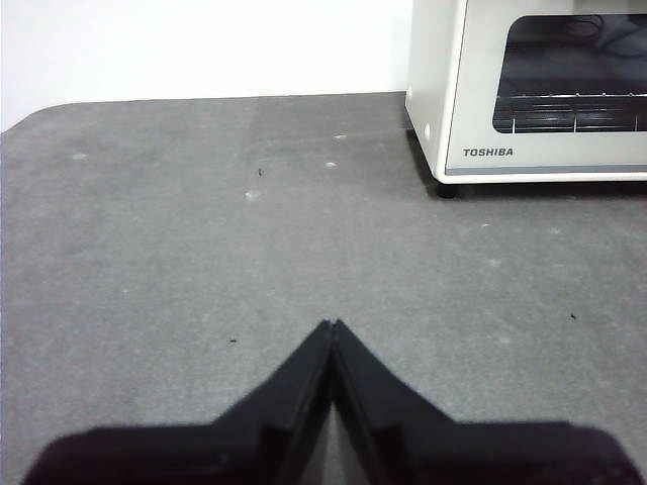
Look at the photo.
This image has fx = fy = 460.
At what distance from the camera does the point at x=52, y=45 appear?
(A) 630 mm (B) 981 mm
(A)
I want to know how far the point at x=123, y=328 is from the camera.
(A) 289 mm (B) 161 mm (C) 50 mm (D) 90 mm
(A)
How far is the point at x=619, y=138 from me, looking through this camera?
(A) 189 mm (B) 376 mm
(B)
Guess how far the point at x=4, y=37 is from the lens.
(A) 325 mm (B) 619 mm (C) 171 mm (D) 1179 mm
(B)
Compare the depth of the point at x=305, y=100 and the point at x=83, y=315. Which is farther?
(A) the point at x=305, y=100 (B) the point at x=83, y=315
(A)
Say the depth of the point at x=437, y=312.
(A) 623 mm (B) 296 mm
(B)
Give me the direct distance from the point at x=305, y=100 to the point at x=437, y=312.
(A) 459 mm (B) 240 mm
(A)
